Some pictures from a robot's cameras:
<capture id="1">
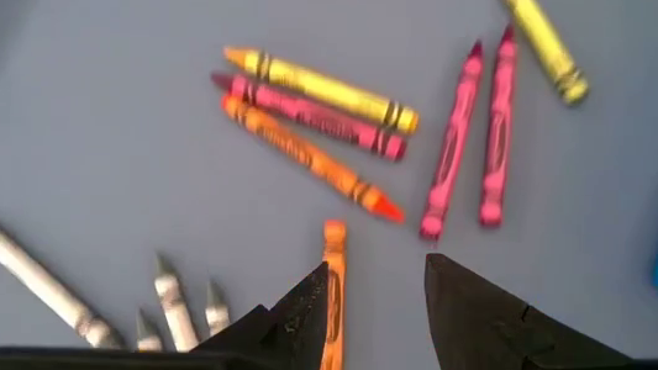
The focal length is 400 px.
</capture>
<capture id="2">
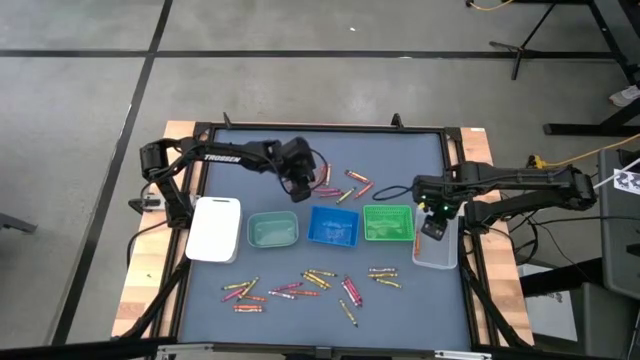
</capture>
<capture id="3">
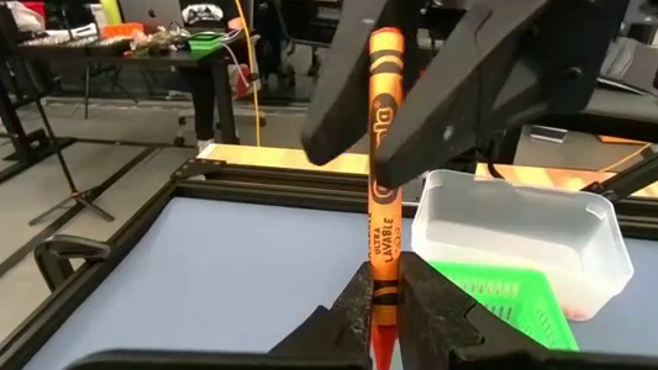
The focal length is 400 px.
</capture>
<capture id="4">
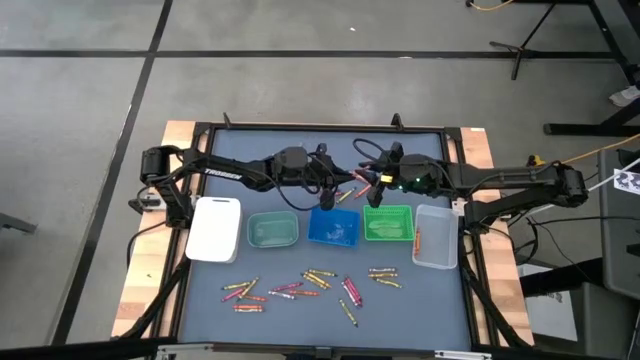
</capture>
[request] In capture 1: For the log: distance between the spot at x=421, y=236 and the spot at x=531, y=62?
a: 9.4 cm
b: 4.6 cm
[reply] a
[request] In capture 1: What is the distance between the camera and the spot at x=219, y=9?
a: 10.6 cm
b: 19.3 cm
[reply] b
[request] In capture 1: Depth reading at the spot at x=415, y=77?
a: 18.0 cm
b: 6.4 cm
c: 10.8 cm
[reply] a
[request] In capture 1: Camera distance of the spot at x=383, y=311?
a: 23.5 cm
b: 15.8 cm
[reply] b
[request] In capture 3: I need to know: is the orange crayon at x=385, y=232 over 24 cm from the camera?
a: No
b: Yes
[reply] a
